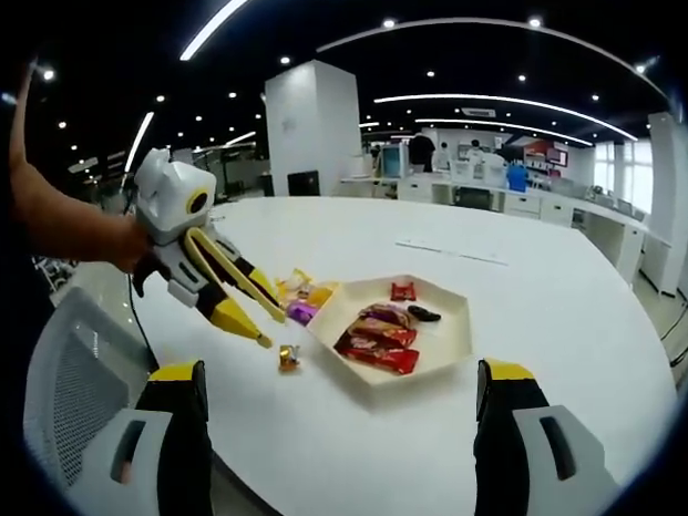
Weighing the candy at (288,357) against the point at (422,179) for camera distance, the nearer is the candy at (288,357).
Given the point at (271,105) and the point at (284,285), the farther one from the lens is the point at (271,105).
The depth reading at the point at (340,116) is 294 centimeters.
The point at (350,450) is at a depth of 15 centimeters.
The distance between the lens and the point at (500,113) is 417 centimeters.
